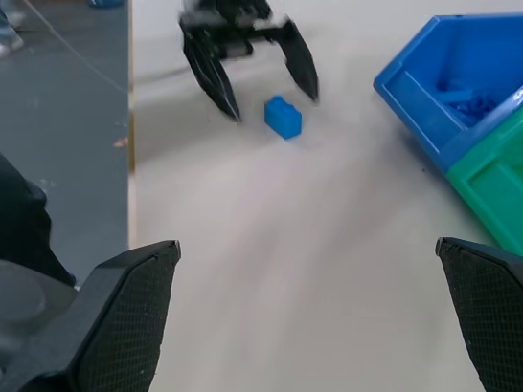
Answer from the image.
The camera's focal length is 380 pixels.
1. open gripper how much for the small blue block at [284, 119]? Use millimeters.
23
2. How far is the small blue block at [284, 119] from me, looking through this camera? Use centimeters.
28.4
